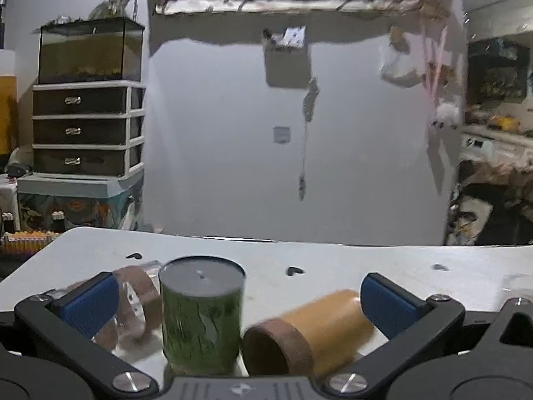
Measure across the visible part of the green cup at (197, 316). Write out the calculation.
True size ≈ 6.5 cm
Opposite edges: (162, 316), (241, 316)
Apparent size = 241 - 162 = 79 px
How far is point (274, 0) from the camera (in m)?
1.05
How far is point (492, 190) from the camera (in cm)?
113.4
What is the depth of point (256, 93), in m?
1.17
